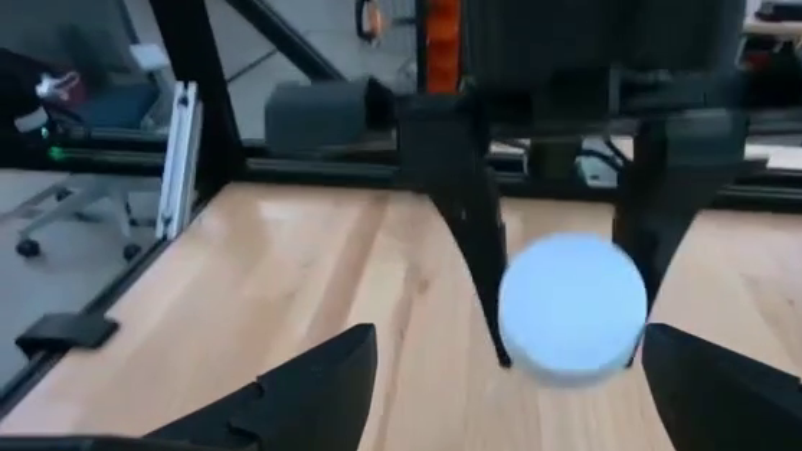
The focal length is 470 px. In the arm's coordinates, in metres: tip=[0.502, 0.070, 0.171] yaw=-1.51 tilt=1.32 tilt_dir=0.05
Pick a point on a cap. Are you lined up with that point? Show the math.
Cap: pixel (572, 310)
Where the gripper would land, going straight down: (508, 340)
Gap right in the image ≈ 0.015 m
Gap up in the image ≈ 0.006 m
Image right, in the arm's axes = (cos(yaw), sin(yaw)) = (cos(-1.51), sin(-1.51)) = (0.061, -0.998)
Image up, in the arm's axes = (-sin(yaw), cos(yaw)) = (0.998, 0.061)
Move = gap right × image right + gap up × image up = 0.015 × (0.061, -0.998) + 0.006 × (0.998, 0.061) = (0.007, -0.015) m
New position = tip + move = (0.502, 0.070) + (0.007, -0.015) = (0.509, 0.055) m
Distance to move = √(0.007² + (-0.015)²) = 0.017 m
Lined up (within 0.02 m)? 0.017 < 0.02, so yes
